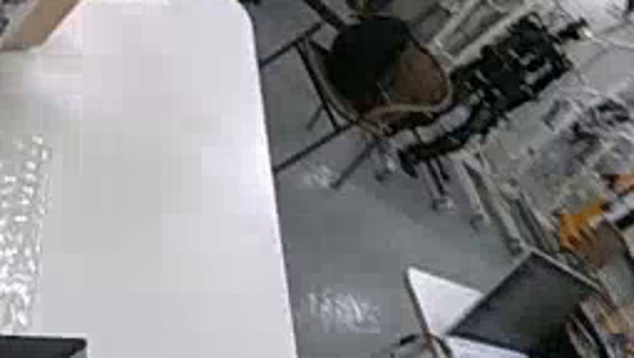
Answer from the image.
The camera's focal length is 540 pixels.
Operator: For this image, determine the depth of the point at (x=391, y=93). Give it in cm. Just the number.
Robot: 233.8
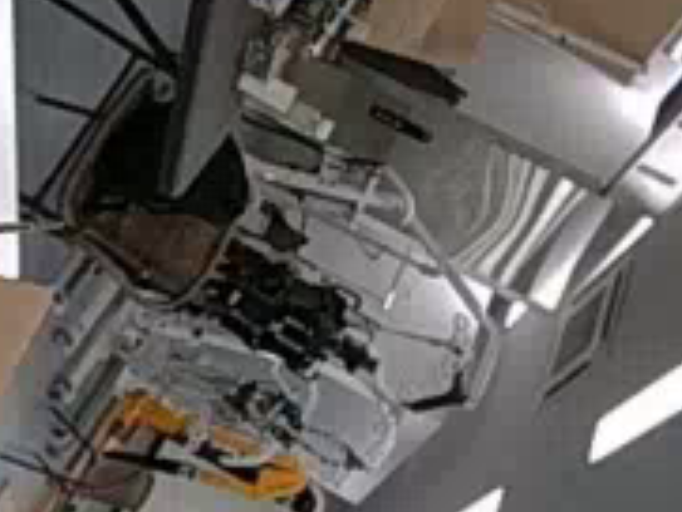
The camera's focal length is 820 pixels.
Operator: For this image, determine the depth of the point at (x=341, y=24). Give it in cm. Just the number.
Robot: 154.3
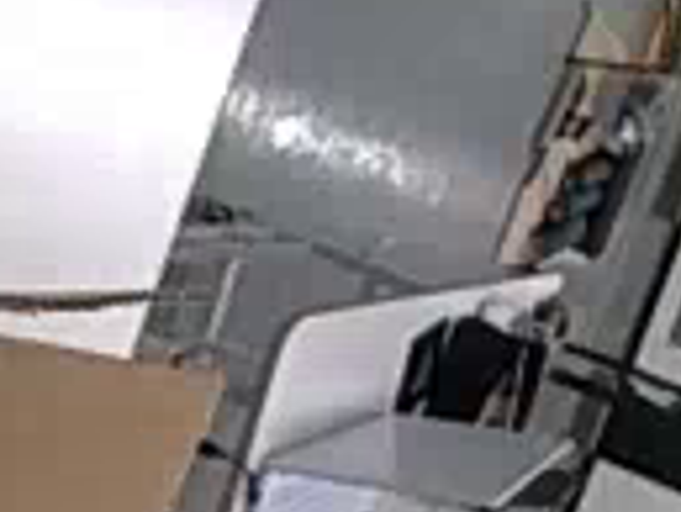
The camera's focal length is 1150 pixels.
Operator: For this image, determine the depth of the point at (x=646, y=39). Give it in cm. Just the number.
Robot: 540.7
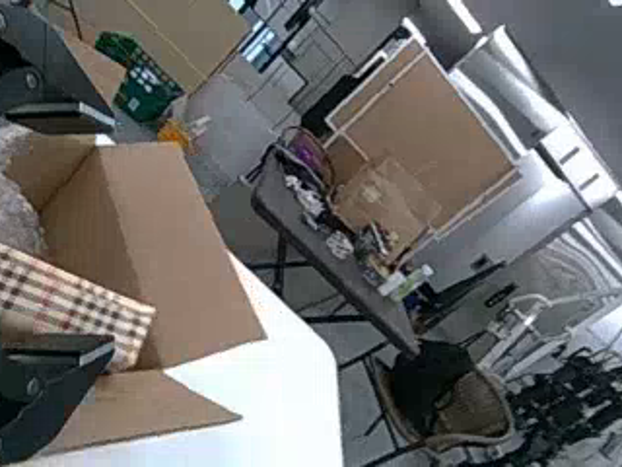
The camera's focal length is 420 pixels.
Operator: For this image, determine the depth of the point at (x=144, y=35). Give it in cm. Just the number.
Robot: 304.2
